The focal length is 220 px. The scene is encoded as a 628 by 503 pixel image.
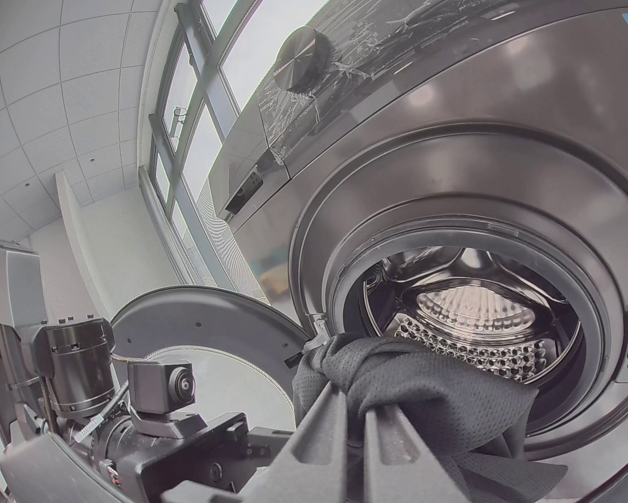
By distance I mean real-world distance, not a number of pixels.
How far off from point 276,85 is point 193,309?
296 mm

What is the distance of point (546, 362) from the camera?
0.26m

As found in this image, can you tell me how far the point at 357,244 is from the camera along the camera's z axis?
22.2 centimetres

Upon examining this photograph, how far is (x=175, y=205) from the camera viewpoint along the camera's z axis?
2.94 m

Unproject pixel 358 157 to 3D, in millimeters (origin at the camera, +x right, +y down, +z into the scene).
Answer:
(35, -79, 174)

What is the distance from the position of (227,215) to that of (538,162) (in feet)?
1.29

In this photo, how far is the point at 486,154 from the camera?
11.1 centimetres

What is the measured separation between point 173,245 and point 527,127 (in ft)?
12.87

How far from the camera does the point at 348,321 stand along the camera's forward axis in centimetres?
29.6

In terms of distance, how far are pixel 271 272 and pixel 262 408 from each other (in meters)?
0.22

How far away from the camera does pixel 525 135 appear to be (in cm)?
8.8

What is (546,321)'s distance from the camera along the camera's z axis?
1.011 ft

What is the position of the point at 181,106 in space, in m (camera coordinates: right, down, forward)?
(-1.293, -1.351, 1.769)

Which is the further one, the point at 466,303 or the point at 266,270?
the point at 466,303

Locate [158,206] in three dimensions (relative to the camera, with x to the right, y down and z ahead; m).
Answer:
(-2.532, -0.728, 3.268)

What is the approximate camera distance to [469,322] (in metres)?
0.42

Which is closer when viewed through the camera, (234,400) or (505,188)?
(505,188)

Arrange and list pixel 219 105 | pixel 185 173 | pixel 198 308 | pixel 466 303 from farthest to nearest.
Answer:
1. pixel 185 173
2. pixel 219 105
3. pixel 466 303
4. pixel 198 308

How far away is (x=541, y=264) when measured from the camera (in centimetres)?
10.6

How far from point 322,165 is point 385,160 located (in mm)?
62

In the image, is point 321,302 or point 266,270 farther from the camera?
point 266,270

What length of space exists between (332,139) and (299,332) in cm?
26.4

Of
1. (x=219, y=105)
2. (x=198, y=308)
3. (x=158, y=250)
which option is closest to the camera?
(x=198, y=308)
